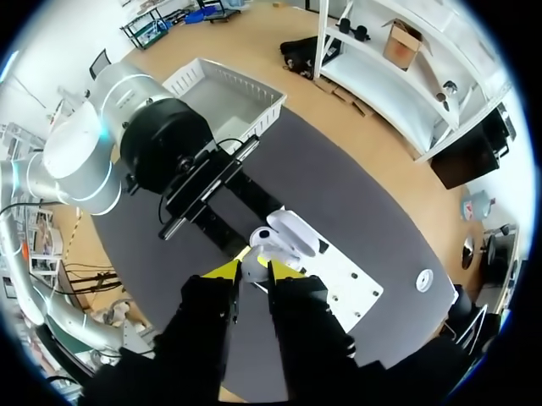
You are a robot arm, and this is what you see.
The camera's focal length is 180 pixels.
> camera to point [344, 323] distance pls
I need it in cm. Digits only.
28.9
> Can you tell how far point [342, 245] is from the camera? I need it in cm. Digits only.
33.1
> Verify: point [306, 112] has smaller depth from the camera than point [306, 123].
no
